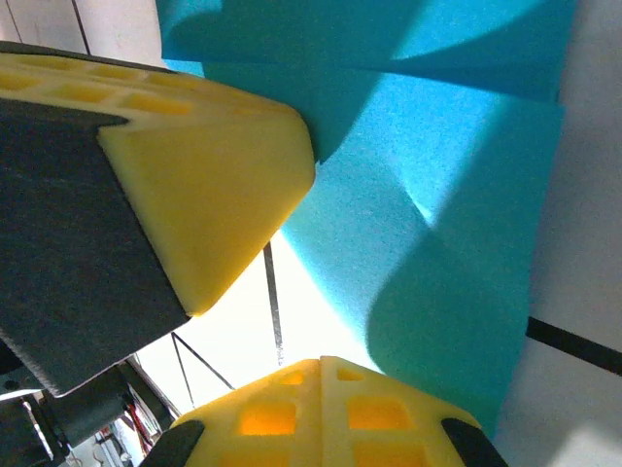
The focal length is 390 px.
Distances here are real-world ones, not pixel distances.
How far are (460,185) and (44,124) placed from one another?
59 millimetres

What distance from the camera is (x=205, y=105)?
68 millimetres

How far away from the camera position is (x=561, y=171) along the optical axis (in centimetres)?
5.1

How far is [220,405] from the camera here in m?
0.070

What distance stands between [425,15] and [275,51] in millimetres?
34

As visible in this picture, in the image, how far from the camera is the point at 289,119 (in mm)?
73

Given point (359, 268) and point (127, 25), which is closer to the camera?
point (359, 268)

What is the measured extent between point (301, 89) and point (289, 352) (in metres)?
0.083

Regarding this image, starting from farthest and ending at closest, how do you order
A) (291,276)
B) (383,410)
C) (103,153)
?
(291,276)
(383,410)
(103,153)

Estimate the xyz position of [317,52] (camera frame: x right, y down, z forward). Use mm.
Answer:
(1, -35, 71)

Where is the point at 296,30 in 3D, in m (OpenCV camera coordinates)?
(-0.003, -0.039, 0.073)

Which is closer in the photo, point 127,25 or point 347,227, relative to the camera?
point 347,227

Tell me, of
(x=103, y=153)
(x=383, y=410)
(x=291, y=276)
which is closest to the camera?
(x=103, y=153)

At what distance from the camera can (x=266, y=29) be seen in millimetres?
78

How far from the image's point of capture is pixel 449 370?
77mm

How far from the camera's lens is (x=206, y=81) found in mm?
88

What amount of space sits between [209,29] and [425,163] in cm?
6.3

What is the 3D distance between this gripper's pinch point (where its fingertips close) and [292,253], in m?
0.032

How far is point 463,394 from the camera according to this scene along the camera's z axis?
0.077m

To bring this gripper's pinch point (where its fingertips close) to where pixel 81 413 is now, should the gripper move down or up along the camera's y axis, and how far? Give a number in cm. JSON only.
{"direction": "down", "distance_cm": 12.2}

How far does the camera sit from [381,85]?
64mm

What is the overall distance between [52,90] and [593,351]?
0.305ft

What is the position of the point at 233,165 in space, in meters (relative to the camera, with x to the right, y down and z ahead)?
(-0.013, -0.012, 0.064)

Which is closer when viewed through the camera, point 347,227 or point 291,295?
point 347,227

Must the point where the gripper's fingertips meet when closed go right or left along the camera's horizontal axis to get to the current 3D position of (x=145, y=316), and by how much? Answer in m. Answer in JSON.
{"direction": "left", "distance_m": 0.030}

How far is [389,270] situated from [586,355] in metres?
0.035

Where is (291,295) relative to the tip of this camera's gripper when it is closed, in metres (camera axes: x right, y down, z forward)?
(-0.008, -0.018, 0.018)
